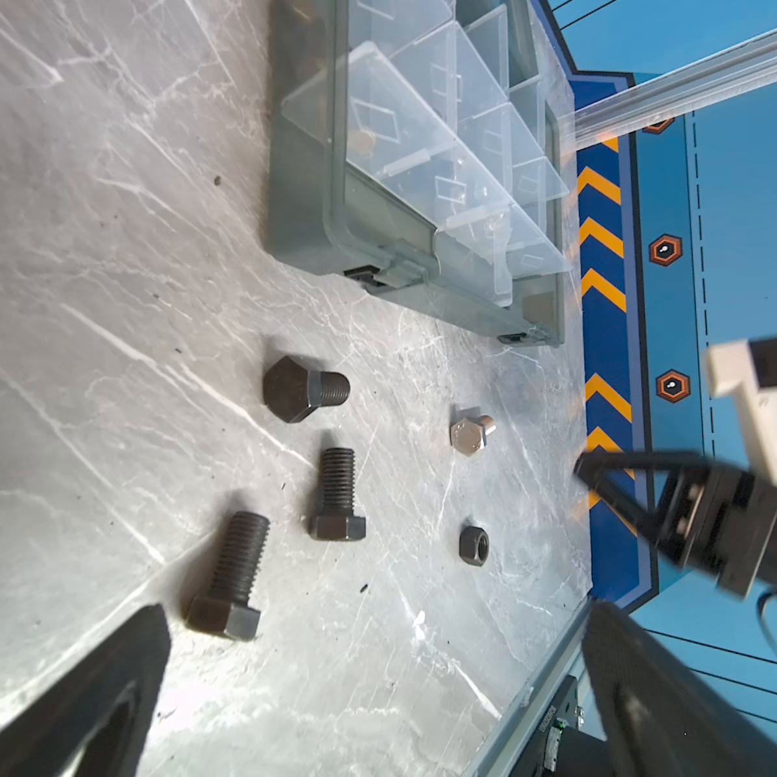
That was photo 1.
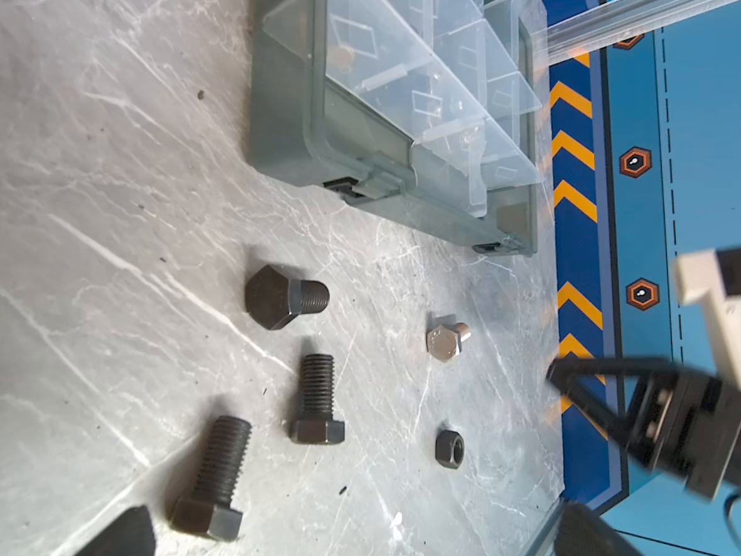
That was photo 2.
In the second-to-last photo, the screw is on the left.
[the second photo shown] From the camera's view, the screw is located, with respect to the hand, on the left.
